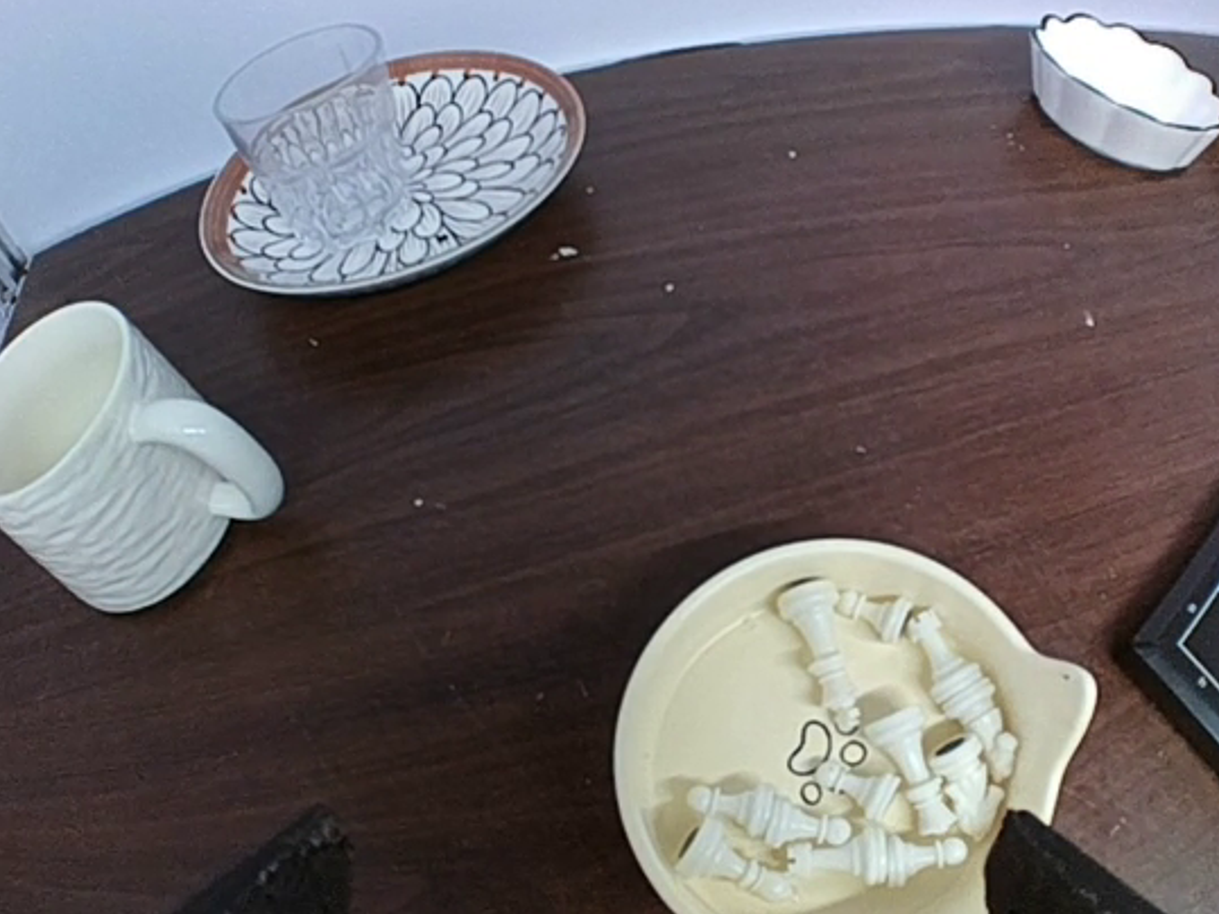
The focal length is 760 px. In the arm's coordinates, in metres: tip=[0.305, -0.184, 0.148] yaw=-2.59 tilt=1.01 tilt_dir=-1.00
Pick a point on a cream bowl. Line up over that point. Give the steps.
Cream bowl: at (720, 702)
Where the gripper would land: (682, 889)
Gap right in the picture ≈ 0.011 m
Gap up in the picture ≈ 0.059 m
Picture right, in the arm's axes = (cos(yaw), sin(yaw)) = (cos(-2.59), sin(-2.59)) = (-0.852, -0.524)
Picture up, in the arm's axes = (-sin(yaw), cos(yaw)) = (0.524, -0.852)
Move = gap right × picture right + gap up × picture up = 0.011 × (-0.852, -0.524) + 0.059 × (0.524, -0.852) = (0.022, -0.056) m
Goal = tip + move = (0.305, -0.184) + (0.022, -0.056) = (0.327, -0.240) m
Distance to move = √(0.022² + (-0.056)²) = 0.060 m
Lined up before moving (within 0.02 m)? 0.060 ≥ 0.02, so no
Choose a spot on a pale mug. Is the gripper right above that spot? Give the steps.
Pale mug: at (91, 453)
Where the gripper would land: (682, 889)
Gap right in the picture ≈ -0.193 m
Gap up in the picture ≈ 0.110 m
Picture right, in the arm's axes = (cos(yaw), sin(yaw)) = (cos(-2.59), sin(-2.59)) = (-0.852, -0.524)
Picture up, in the arm's axes = (-sin(yaw), cos(yaw)) = (0.524, -0.852)
Move = gap right × picture right + gap up × picture up = -0.193 × (-0.852, -0.524) + 0.110 × (0.524, -0.852) = (0.222, 0.007) m
Goal = tip + move = (0.305, -0.184) + (0.222, 0.007) = (0.527, -0.177) m
Distance to move = √(0.222² + 0.007²) = 0.222 m
Lined up (within 0.02 m)? 0.222 ≥ 0.02, so no
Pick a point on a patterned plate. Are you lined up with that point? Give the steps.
Patterned plate: at (494, 125)
Where the gripper would land: (682, 889)
Gap right in the picture ≈ -0.101 m
Gap up in the picture ≈ 0.370 m
Picture right, in the arm's axes = (cos(yaw), sin(yaw)) = (cos(-2.59), sin(-2.59)) = (-0.852, -0.524)
Picture up, in the arm's axes = (-sin(yaw), cos(yaw)) = (0.524, -0.852)
Move = gap right × picture right + gap up × picture up = -0.101 × (-0.852, -0.524) + 0.370 × (0.524, -0.852) = (0.280, -0.262) m
Goal = tip + move = (0.305, -0.184) + (0.280, -0.262) = (0.585, -0.446) m
Distance to move = √(0.280² + (-0.262)²) = 0.383 m
Lined up (within 0.02 m)? 0.383 ≥ 0.02, so no
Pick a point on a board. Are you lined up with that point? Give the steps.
Board: at (1217, 645)
Where the gripper would land: (682, 889)
Gap right in the picture ≈ 0.194 m
Gap up in the picture ≈ 0.061 m
Picture right, in the arm's axes = (cos(yaw), sin(yaw)) = (cos(-2.59), sin(-2.59)) = (-0.852, -0.524)
Picture up, in the arm's axes = (-sin(yaw), cos(yaw)) = (0.524, -0.852)
Move = gap right × picture right + gap up × picture up = 0.194 × (-0.852, -0.524) + 0.061 × (0.524, -0.852) = (-0.133, -0.154) m
Goal = tip + move = (0.305, -0.184) + (-0.133, -0.154) = (0.172, -0.338) m
Distance to move = √((-0.133)² + (-0.154)²) = 0.203 m
Lined up (within 0.02 m)? 0.203 ≥ 0.02, so no
